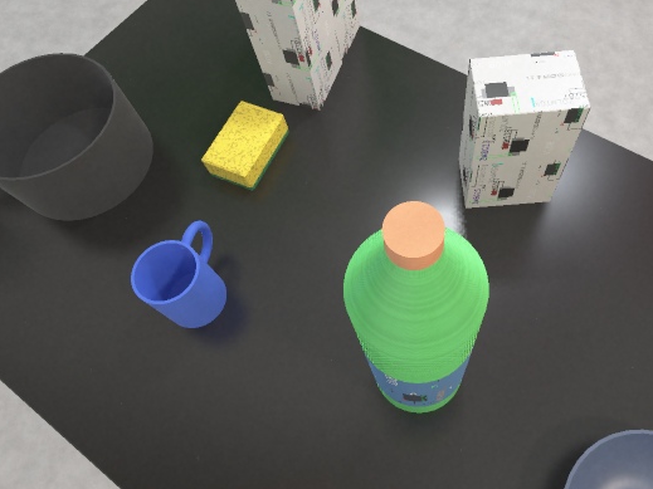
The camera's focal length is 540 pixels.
**From this vantage point, how far off is the spot at pixel [350, 32]?**
70.7 cm.

**Tell me the distance from the camera to the sponge at [245, 145].**
63.6 cm.

**Which object, the spot at pixel [433, 375] or the box at [520, 126], has more distance to the camera?**
The box at [520, 126].

**So how far away from us is the spot at pixel [284, 86] in this picture?**
66.5 cm.

**Find the distance between the spot at pixel [322, 297] and the camera.**
57.9 cm.

**Is distance camera to the spot at pixel [375, 18] smaller than 96 cm?**
No.

